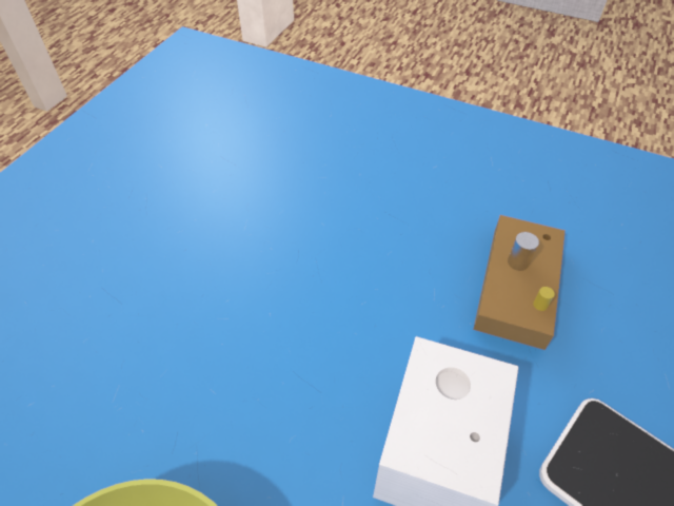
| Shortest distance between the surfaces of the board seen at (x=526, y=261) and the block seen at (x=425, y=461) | 5.4 cm |
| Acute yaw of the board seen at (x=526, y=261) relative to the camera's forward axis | 19° |
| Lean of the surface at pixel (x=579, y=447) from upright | 90° |
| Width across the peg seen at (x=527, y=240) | 1.5 cm |
